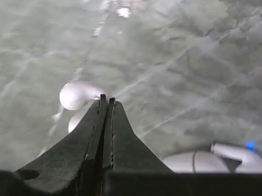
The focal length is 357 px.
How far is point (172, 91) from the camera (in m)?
0.198
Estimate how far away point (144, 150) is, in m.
0.092
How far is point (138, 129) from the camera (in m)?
0.215
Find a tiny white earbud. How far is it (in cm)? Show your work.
Position in the image: (80, 94)
Endpoints: (72, 81), (85, 103)
Size in pixels = sqrt((85 - 72)^2 + (103 - 81)^2) = 26 px
Real size ≈ 1.2 cm
Depth = focal length * real size / size in pixels = 357 * 1.2 / 26 = 16.5 cm
